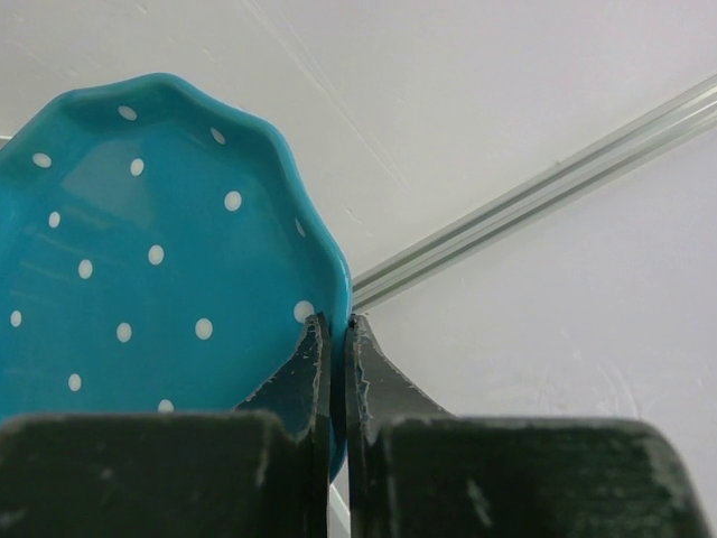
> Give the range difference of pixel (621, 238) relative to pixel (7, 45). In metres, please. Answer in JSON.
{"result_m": 0.095}
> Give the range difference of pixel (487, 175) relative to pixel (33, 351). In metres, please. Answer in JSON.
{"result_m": 0.297}
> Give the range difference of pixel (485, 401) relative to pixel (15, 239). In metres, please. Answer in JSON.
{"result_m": 0.225}
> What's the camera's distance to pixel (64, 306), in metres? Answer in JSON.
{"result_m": 0.194}
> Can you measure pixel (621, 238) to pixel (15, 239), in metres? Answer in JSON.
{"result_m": 0.447}
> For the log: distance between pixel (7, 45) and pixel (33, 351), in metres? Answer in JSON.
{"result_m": 0.269}
